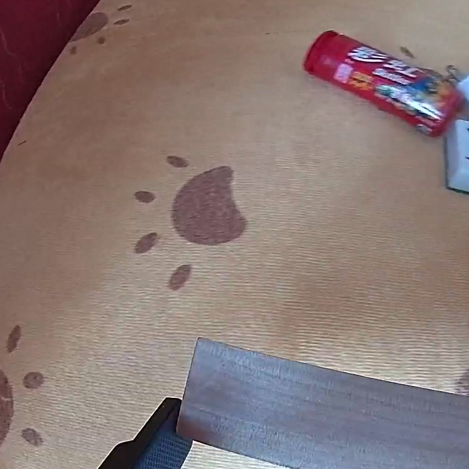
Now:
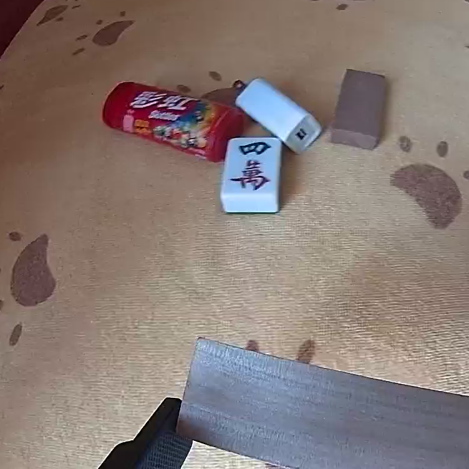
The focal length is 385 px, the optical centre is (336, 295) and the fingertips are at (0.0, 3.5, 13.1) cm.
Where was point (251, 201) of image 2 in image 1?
out of view
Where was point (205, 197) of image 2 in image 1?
[426, 168]
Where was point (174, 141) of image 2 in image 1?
[400, 105]
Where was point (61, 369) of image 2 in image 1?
[255, 325]
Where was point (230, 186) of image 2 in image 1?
[466, 163]
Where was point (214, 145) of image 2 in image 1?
[445, 121]
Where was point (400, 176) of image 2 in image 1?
out of view
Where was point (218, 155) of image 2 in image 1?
[441, 131]
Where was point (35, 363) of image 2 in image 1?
[212, 314]
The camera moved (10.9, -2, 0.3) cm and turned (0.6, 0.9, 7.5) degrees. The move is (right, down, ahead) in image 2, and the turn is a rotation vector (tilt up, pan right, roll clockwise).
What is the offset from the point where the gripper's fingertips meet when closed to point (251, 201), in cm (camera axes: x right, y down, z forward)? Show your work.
Same point in image 1: out of view, so can't triangulate
Depth by eye ≈ 18.5 cm
Right of the camera ≈ -4.2 cm
Down from the camera ≈ -4.7 cm
From the fingertips = (right, down, depth) - fingertips = (-4.2, -4.7, 18.5) - (0.0, 3.5, 13.1) = (-4.2, -8.2, 5.4) cm
Would closing now pinch that exact spot? no
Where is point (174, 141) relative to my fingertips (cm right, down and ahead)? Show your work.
Same point in image 1: (400, 105)
Lens distortion: too large to triangulate
Depth by eye ≈ 18.9 cm
Right of the camera ≈ -9.0 cm
Down from the camera ≈ -8.6 cm
From the fingertips = (right, down, depth) - fingertips = (-9.0, -8.6, 18.9) - (0.0, 3.5, 13.1) = (-9.0, -12.1, 5.8) cm
Would closing now pinch that exact spot? no
